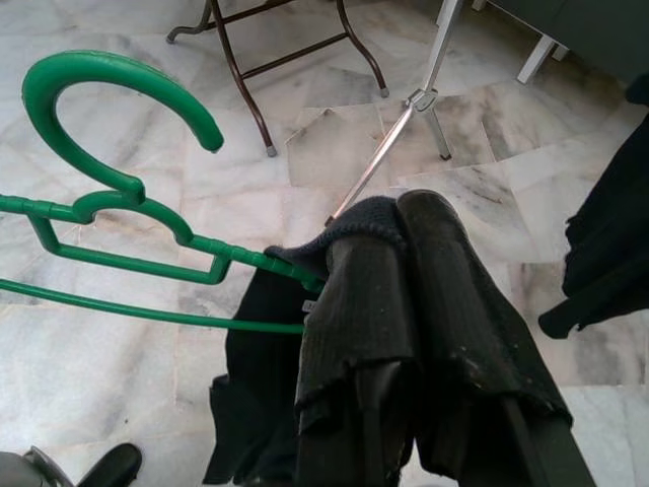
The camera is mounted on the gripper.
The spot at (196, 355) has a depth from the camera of eighty-six centimetres.
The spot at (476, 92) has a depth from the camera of one hundred forty centimetres.
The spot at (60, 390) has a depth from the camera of eighty centimetres.
